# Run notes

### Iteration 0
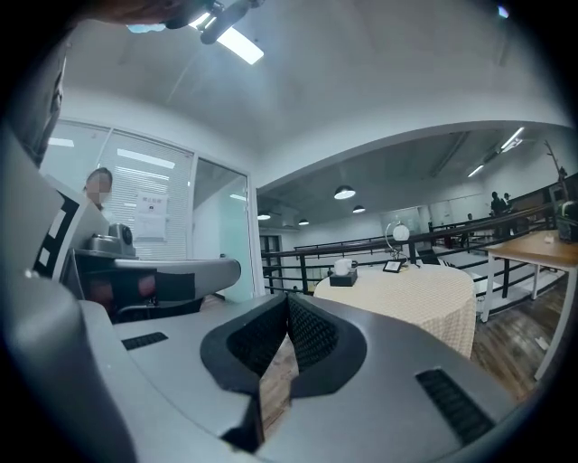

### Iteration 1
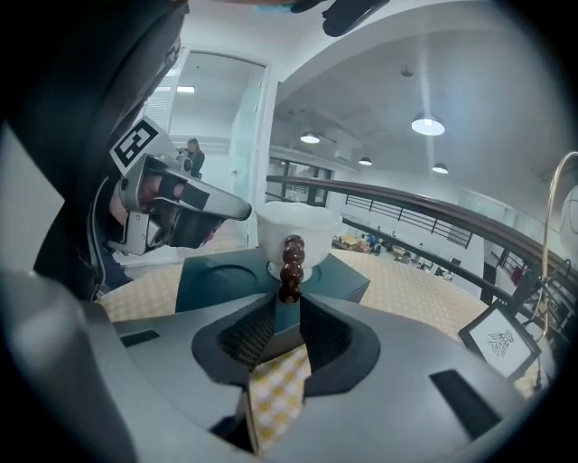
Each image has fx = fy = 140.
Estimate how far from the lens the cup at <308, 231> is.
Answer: 13 centimeters or so.
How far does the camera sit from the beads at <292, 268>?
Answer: Looks like 10 centimeters.
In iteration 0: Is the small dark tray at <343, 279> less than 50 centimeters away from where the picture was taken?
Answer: no
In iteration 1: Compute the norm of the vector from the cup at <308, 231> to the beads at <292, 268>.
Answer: Roughly 5 centimeters in a straight line.
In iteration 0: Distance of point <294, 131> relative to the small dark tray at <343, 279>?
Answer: Just about 229 centimeters.
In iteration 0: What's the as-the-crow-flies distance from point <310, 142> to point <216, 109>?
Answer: About 174 centimeters, straight-line.
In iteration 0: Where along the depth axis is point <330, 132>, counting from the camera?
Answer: Maybe 163 centimeters.
